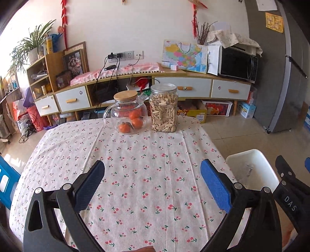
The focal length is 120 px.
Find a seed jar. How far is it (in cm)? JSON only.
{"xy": [164, 108], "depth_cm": 37.4}
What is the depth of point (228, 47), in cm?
62.5
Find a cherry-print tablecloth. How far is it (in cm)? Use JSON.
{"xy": [135, 154], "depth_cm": 34.0}
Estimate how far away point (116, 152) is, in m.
0.350
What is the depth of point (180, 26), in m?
0.797
